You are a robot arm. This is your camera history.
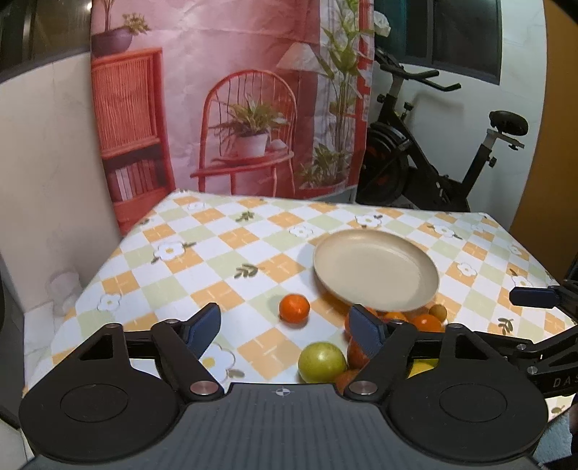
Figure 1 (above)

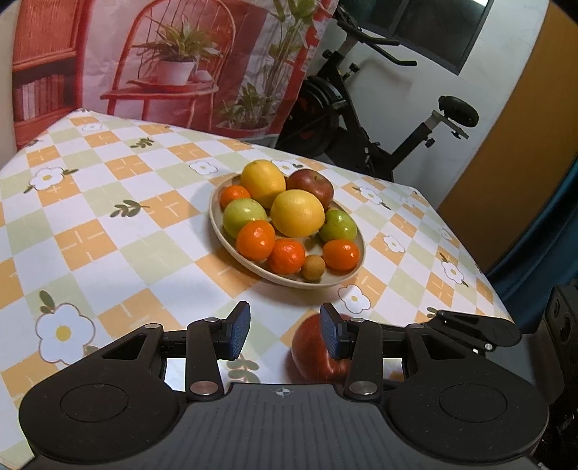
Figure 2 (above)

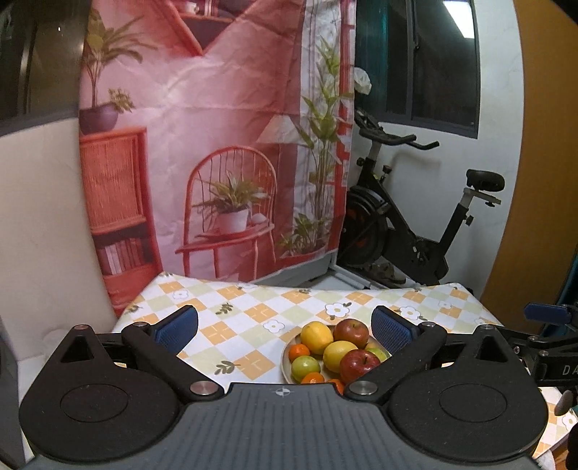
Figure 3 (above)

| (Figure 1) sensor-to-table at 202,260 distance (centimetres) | 42 |
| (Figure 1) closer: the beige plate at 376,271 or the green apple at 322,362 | green apple |
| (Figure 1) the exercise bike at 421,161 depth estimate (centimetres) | 123 |
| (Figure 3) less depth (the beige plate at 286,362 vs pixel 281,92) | beige plate at 286,362 |
